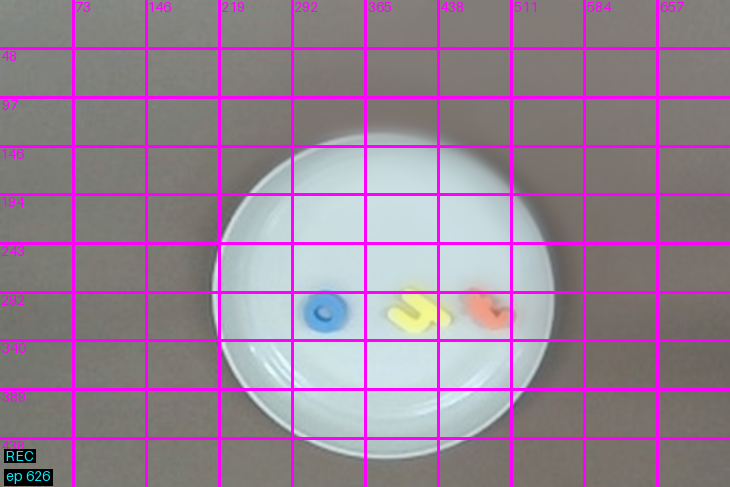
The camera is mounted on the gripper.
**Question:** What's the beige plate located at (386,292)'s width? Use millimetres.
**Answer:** 200 mm

